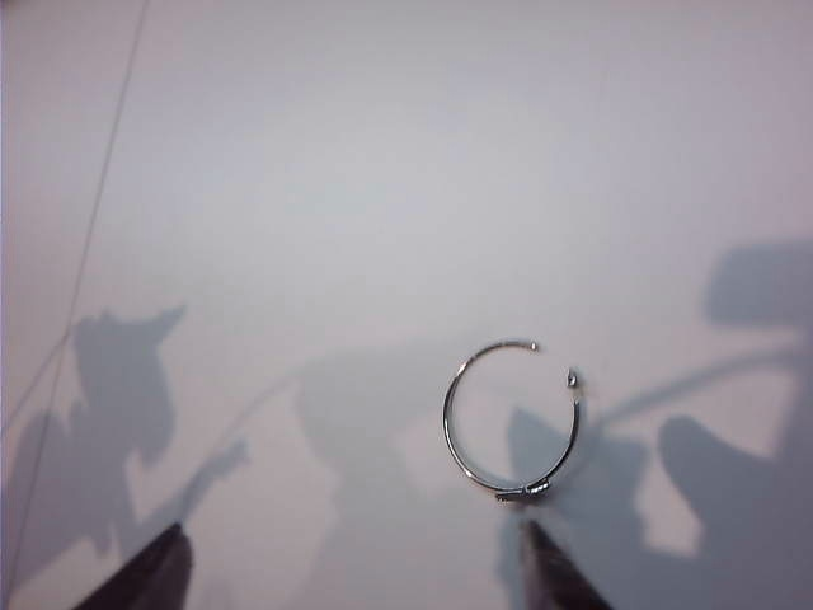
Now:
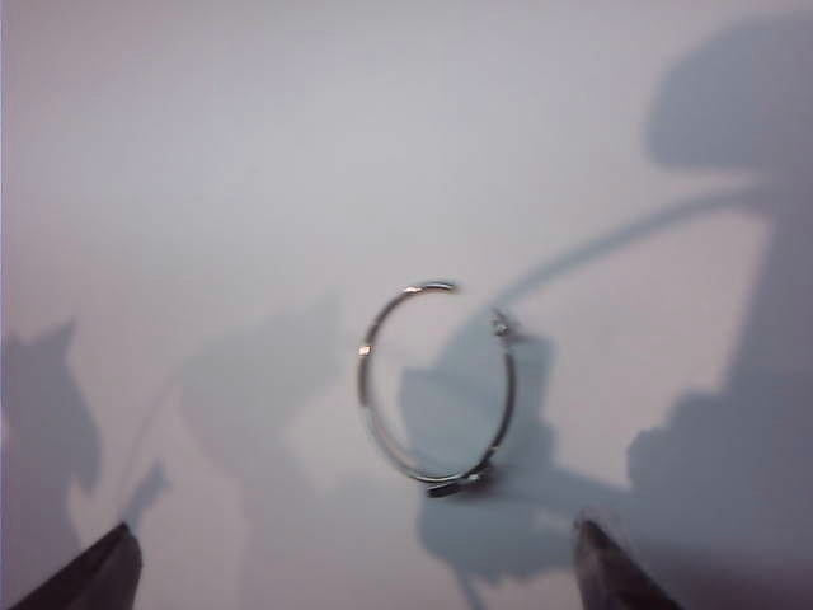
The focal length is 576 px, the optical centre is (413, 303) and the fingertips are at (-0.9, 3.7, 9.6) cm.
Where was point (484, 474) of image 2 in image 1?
[542, 490]
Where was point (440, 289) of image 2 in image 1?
[526, 346]
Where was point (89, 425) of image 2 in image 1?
[170, 404]
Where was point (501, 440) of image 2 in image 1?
[559, 466]
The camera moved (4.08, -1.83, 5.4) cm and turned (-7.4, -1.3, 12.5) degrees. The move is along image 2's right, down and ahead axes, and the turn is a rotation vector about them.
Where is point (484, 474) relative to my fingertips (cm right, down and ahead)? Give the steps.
In image 1: (542, 490)
Lens distortion: small
With the camera's turn undone = (542, 490) rotated by (7.4, 1.3, -12.5) degrees = (580, 380)
Parallax in x = 580 - 484 = 96 px
Pixels from centre = 580 - 413 = 167 px
Depth = (focal length * move right - pixels from centre * move ahead) / parallax = (576 * 4.08 - 167 * 5.4) / 96 = (2350.08 - 901.8) / 96 = 1448.28 / 96 = 15.1 cm
Right of the camera = (x - centre x) * depth / focal length = (484 - 413) * 15.1 / 576 = 1.9 cm
Down from the camera = (y - centre y) * depth / focal length = (474 - 303) * 15.1 / 576 = 4.5 cm
From the fingertips = (right, down, depth) - fingertips = (1.9, 4.5, 15.1) - (-0.9, 3.7, 9.6) = (2.8, 0.8, 5.5) cm
Would closing now pinch that exact spot? no
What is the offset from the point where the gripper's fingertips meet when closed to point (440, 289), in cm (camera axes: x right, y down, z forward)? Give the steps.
In image 1: (526, 346)
Lens distortion: small
With the camera's turn undone = (526, 346) rotated by (7.4, 1.3, -12.5) degrees = (538, 245)
Parallax in x = 538 - 440 = 98 px
Pixels from centre = 538 - 413 = 125 px
Depth = (focal length * move right - pixels from centre * move ahead) / parallax = (576 * 4.08 - 125 * 5.4) / 98 = (2350.08 - 675) / 98 = 1675.08 / 98 = 17.1 cm
Right of the camera = (x - centre x) * depth / focal length = (440 - 413) * 17.1 / 576 = 0.8 cm
Down from the camera = (y - centre y) * depth / focal length = (289 - 303) * 17.1 / 576 = -0.4 cm
From the fingertips = (right, down, depth) - fingertips = (0.8, -0.4, 17.1) - (-0.9, 3.7, 9.6) = (1.7, -4.1, 7.5) cm
Would closing now pinch that exact spot? no
